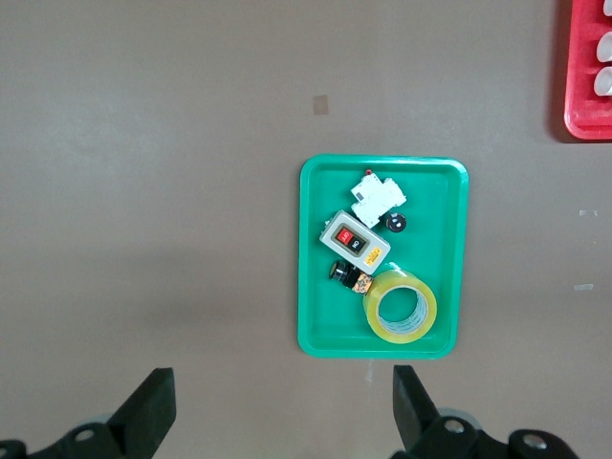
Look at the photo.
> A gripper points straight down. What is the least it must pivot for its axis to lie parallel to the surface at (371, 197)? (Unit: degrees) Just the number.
81
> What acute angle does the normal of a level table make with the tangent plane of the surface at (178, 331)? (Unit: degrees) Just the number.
90
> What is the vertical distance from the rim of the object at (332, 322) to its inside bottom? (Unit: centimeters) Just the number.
2.8
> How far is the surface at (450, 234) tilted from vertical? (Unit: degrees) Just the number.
32
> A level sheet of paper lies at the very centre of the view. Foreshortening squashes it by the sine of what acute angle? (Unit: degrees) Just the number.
83
